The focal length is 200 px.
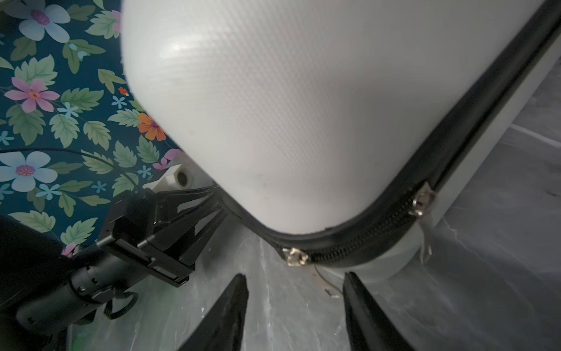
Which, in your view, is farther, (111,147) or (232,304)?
(111,147)

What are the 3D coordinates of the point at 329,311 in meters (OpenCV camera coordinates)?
(0.032, 0.116, 0.171)

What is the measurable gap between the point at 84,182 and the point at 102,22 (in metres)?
0.367

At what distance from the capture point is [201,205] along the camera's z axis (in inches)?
8.83

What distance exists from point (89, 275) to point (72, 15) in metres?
0.560

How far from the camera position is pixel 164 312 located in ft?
0.830

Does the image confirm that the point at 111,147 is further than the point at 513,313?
Yes

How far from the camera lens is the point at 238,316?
0.250ft

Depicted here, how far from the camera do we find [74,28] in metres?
0.439

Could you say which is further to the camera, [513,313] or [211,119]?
[513,313]

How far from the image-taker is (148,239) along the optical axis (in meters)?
0.194

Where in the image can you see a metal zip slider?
[296,256]

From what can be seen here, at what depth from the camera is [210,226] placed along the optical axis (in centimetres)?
22.1

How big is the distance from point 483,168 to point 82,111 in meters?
0.756

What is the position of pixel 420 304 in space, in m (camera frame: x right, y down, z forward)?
(0.096, 0.095, 0.147)

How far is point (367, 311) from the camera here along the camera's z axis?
0.068 m

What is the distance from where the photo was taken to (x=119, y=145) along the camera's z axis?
531 mm

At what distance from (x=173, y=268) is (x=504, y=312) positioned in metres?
0.275
